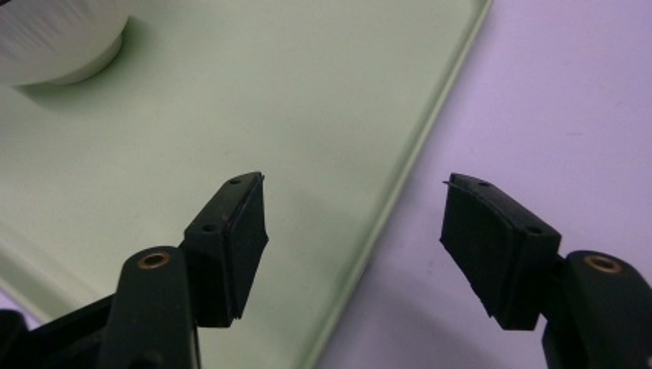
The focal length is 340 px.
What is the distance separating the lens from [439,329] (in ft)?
0.43

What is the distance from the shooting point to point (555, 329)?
0.07 meters

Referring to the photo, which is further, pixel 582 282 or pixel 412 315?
pixel 412 315

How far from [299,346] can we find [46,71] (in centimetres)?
19.0

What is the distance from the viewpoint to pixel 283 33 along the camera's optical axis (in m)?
0.21

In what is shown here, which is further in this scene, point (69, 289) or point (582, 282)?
point (69, 289)

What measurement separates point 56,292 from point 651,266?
0.26m

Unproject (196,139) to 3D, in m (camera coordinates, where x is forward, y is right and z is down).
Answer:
(0.180, -0.070, -0.024)

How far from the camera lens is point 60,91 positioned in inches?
8.05

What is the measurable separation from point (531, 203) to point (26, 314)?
0.23 metres

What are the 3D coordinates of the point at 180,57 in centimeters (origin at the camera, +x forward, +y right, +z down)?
(20.6, -9.0, -7.8)

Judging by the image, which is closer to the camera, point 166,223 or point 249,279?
point 249,279

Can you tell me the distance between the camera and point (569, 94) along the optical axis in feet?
0.56

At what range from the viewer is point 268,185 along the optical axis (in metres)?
0.17

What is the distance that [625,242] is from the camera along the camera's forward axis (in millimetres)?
140

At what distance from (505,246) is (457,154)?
0.10 meters

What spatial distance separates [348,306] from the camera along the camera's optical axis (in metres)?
0.14

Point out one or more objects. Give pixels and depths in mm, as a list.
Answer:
- tray (231, 93): 191 mm
- white table (569, 93): 171 mm
